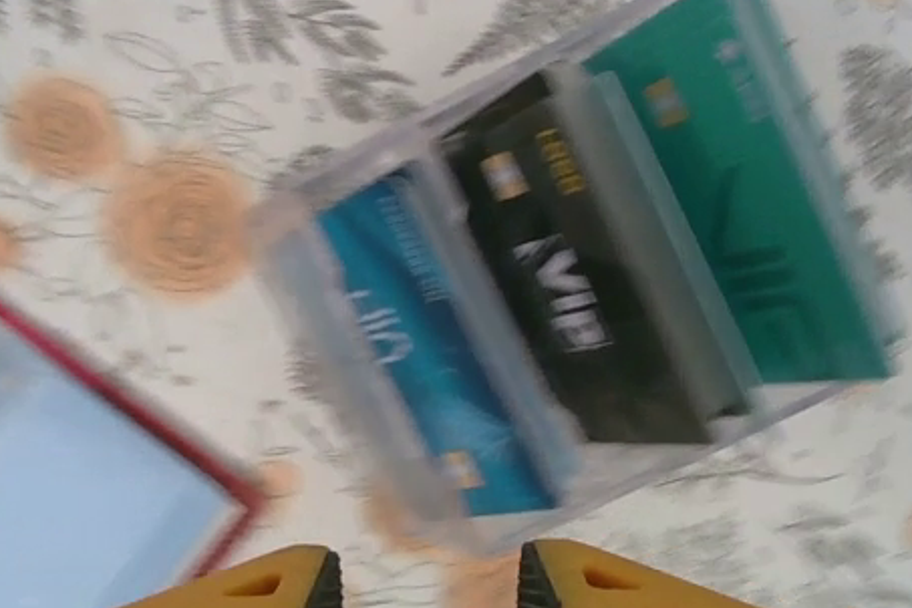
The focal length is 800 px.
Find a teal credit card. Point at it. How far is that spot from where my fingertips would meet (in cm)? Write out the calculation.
Where the fingertips would meet: at (431, 583), depth ≈ 9.4 cm
Teal credit card: at (703, 73), depth ≈ 16.9 cm
Ahead = object depth - fingertip depth = 16.9 - 9.4 = 7.5 cm
Right of the fingertips ≈ 5.9 cm
Down from the fingertips ≈ -8.1 cm
Total distance = √(ahead² + right² + down²) = √(7.5² + 5.9² + (-8.1)²) = 12.5 cm
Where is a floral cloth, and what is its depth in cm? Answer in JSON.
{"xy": [69, 29], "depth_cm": 21.9}
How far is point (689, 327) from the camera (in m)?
0.17
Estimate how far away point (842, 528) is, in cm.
25.5
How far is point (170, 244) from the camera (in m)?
0.23
